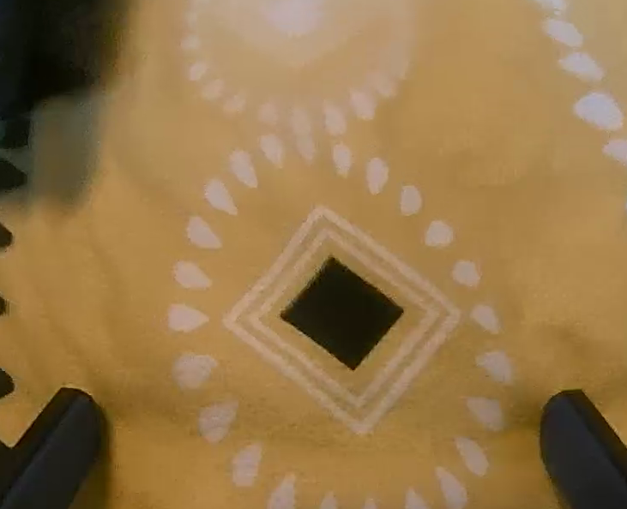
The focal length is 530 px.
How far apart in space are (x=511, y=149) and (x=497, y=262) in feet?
0.116

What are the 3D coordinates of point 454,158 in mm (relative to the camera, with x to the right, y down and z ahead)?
(37, -25, 133)

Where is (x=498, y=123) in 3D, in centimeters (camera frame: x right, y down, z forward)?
(5.2, -3.7, 13.9)

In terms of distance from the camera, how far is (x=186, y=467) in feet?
0.327

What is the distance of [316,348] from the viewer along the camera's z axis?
0.365ft

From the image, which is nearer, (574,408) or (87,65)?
(574,408)

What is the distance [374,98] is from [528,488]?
10.6 cm

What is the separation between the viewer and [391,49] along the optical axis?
0.150m

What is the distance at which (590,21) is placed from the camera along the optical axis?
0.163 m

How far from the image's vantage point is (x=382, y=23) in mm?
155

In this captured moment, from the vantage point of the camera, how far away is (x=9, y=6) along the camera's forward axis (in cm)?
10.2

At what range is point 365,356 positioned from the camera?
111mm

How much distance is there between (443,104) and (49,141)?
0.111 metres

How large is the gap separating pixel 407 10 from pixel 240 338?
11.8 cm

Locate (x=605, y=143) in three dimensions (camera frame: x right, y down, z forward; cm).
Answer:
(8.7, -3.3, 13.9)

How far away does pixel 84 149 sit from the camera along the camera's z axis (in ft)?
0.431

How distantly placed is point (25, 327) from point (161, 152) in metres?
0.056

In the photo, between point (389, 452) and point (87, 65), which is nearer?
point (389, 452)

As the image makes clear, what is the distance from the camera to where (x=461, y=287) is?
0.118 meters

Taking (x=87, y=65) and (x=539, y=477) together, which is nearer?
(x=539, y=477)

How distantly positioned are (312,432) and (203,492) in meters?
0.026
